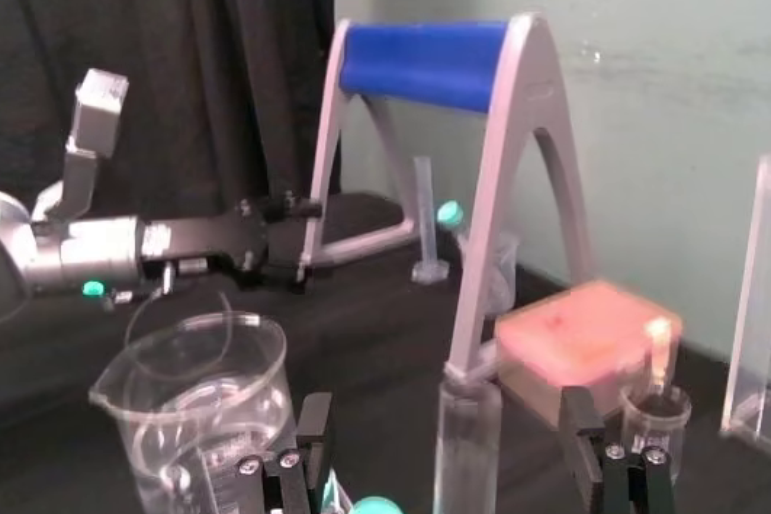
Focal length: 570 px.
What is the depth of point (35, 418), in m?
0.453
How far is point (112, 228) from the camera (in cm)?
43.8
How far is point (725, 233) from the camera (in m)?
0.715
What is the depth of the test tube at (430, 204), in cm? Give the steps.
True size ≈ 13.3 cm
Opposite edges: (430, 161), (430, 282)
Size in pixels = 282 − 161 = 121 px
Distance = focal length × true size ÷ size in pixels = 570 × 13.3 ÷ 121 = 62.7 cm
